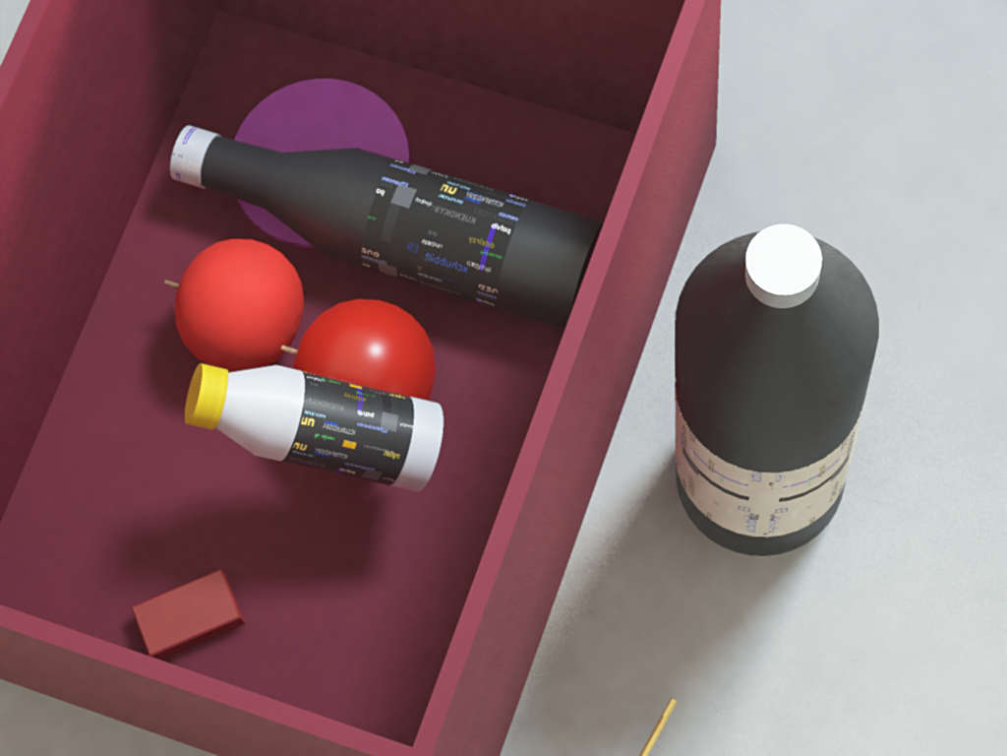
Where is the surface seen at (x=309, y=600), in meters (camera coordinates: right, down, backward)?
(-0.101, 0.115, -1.263)

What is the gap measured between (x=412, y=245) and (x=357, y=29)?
145 millimetres

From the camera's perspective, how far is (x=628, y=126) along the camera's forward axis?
1327mm

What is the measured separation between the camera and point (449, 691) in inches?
40.28

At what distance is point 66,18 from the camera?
1.17 m

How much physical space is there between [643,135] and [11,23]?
45.7 cm

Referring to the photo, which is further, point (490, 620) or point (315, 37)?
point (315, 37)

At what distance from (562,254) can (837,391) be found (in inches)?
9.82

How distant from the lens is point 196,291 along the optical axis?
4.106 ft

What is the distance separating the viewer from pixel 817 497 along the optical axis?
117.6 cm

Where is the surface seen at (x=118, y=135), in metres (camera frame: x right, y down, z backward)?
(-0.203, -0.128, -1.282)

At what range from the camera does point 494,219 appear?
1.25 meters

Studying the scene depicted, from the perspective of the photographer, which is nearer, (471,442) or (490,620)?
(490,620)

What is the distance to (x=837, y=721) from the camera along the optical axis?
1228mm

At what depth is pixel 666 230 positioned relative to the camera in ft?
4.05

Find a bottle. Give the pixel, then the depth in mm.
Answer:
[321,422], 1175 mm

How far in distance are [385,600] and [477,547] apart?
5.5 cm
